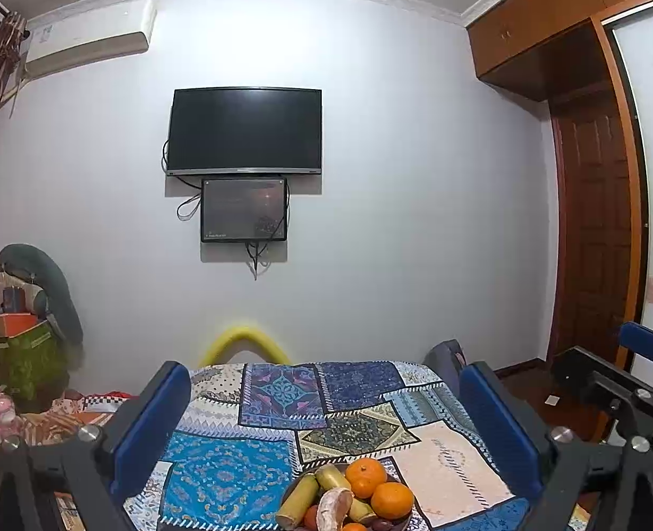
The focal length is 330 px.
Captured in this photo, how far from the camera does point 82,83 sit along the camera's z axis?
3.976 feet

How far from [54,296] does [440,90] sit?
239.3 cm

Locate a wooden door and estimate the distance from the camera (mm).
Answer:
(590,246), 1632 mm

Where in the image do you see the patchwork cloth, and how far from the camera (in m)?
(452,459), 0.501 m

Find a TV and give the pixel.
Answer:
(246,130)

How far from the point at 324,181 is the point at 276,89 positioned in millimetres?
528

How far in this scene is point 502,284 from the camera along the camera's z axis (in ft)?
6.241

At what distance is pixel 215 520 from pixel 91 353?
4.853 feet

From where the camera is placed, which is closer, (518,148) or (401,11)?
(401,11)

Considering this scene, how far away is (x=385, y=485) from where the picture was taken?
1.281 feet

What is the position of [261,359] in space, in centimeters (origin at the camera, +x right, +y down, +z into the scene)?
(-32.6, 46.9, 156.6)

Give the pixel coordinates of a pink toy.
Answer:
(2,412)

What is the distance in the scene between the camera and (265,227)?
1.456 meters

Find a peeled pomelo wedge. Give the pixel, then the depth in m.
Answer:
[332,518], 0.322 m

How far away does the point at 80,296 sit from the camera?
1.320m

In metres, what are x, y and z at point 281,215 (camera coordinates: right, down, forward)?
(-0.206, -0.230, 1.468)

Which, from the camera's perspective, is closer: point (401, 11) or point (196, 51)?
point (196, 51)

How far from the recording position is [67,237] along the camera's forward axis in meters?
1.282

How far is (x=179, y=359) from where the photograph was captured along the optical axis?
1.479 m

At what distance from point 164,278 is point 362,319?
40.51 inches

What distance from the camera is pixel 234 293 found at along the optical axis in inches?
60.06
